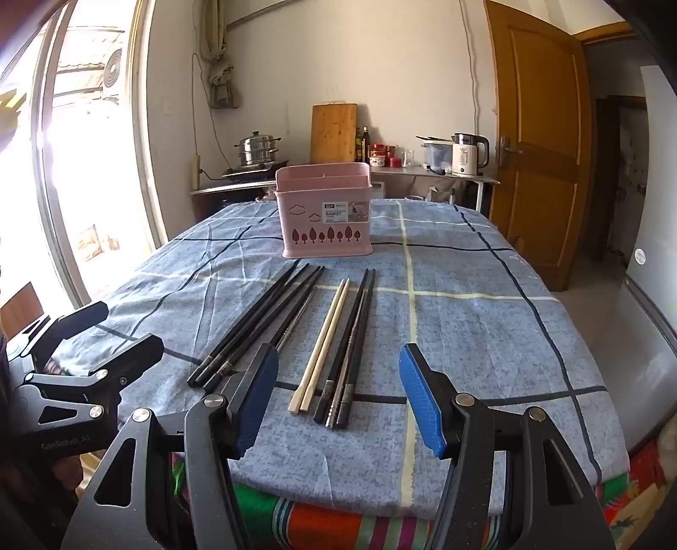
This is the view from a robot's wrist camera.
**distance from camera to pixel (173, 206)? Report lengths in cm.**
130.2 cm

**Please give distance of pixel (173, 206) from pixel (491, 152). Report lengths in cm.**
194.8 cm

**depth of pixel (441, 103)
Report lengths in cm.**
130.6 cm

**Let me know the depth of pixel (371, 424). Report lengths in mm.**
169 mm

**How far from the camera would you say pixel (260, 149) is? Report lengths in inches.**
54.7 in

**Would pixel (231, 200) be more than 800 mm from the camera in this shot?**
Yes

